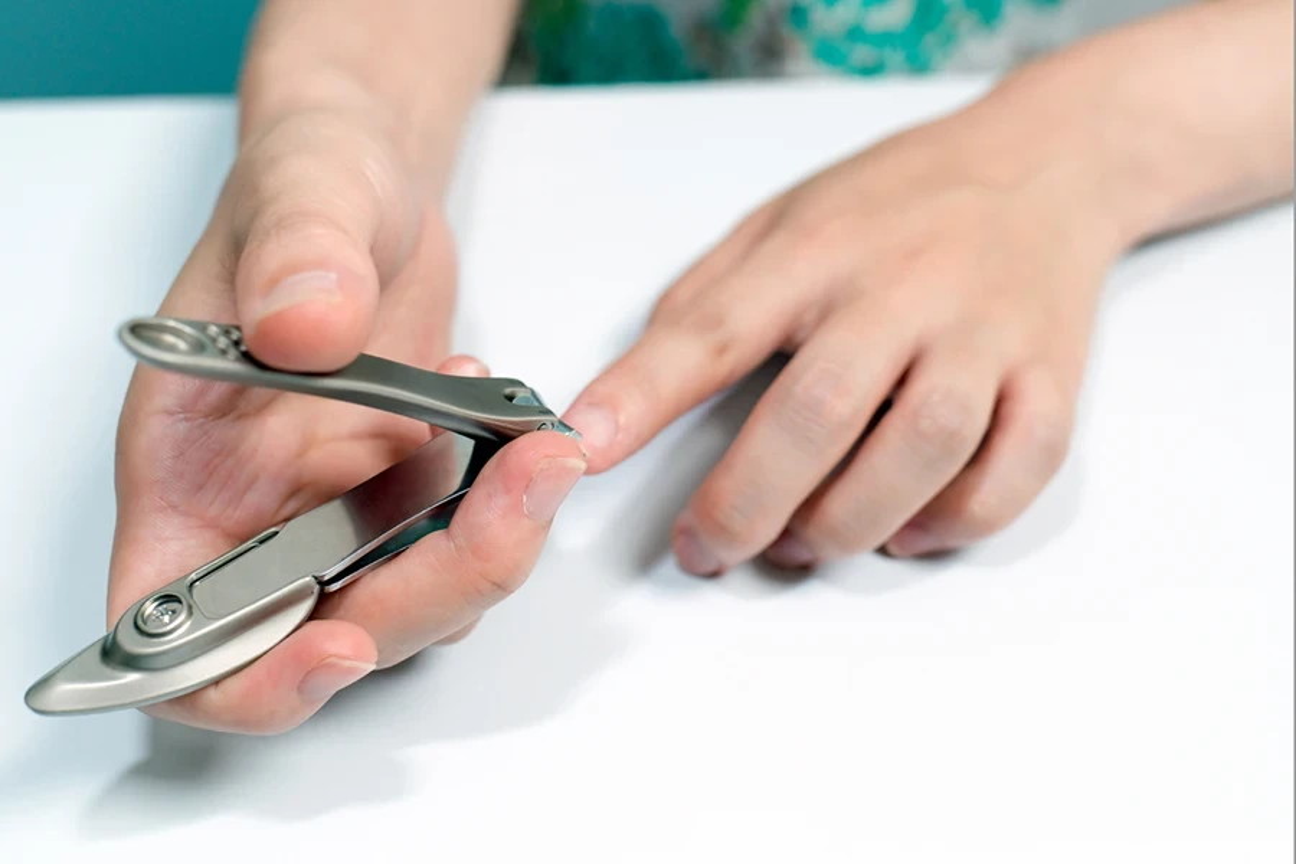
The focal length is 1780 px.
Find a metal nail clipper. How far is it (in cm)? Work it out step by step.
Position in the image: (303, 543)
Opposite edges: (39, 712), (510, 379)
Size in pixels = √((510 - 39)² + (712 - 379)²) = 577 px
Physical size ≈ 9.0 cm
Distance from the camera = focal length · physical size / size in pixels = 1780 · 9.0 / 577 = 27.8 cm
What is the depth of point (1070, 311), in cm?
36.5
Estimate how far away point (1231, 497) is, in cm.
35.1
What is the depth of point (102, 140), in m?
0.423
